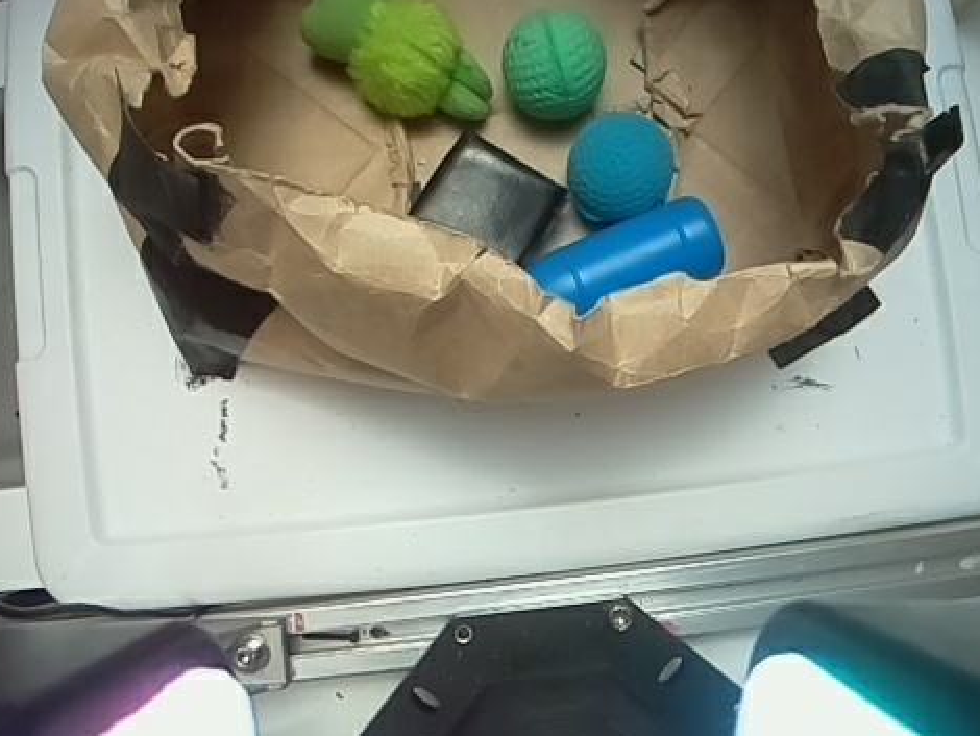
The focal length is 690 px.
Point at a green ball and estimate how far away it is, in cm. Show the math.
Location: (553, 65)
Edge pixels: (554, 11), (554, 121)
Apparent span = 121 - 11 = 110 px
Real span ≈ 4.0 cm
Depth = focal length × real span / apparent span = 690 × 4.0 / 110 = 25.1 cm
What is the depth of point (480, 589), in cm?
27.8
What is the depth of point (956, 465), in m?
0.28
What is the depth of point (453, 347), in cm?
18.0
